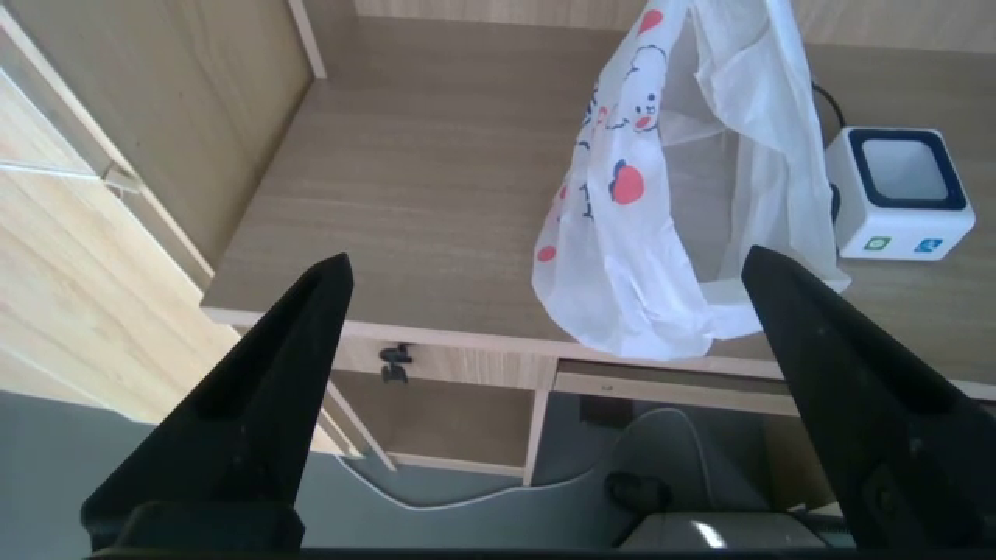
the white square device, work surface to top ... 6.9 centimetres
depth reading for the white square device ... 45.8 centimetres
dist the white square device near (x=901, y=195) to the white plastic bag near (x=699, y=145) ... 18.9 centimetres
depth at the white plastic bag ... 56.0 centimetres
